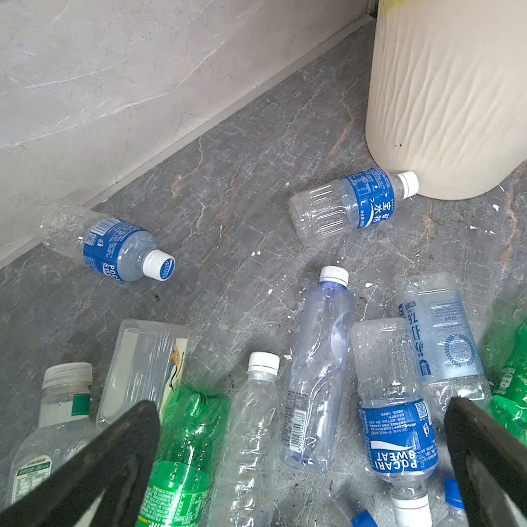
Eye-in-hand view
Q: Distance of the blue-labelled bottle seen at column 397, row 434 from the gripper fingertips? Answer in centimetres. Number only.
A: 20.2
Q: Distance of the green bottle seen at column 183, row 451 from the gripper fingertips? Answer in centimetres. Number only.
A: 22.7
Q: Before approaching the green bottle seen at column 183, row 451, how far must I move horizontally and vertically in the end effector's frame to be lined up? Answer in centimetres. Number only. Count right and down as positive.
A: [-10.4, 17.7]
